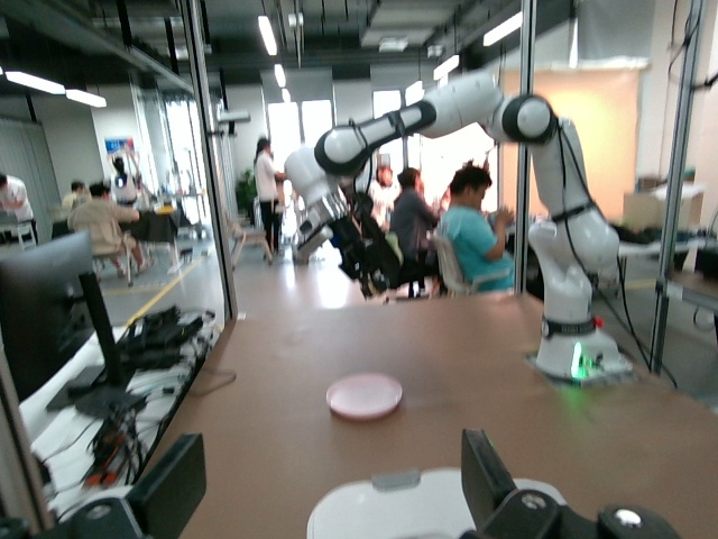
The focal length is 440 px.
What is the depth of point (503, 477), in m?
0.12
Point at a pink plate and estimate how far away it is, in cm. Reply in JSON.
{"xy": [365, 395], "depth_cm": 105.0}
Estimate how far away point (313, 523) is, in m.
0.51
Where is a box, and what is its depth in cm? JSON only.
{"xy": [404, 511], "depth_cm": 51.9}
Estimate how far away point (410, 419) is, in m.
0.97
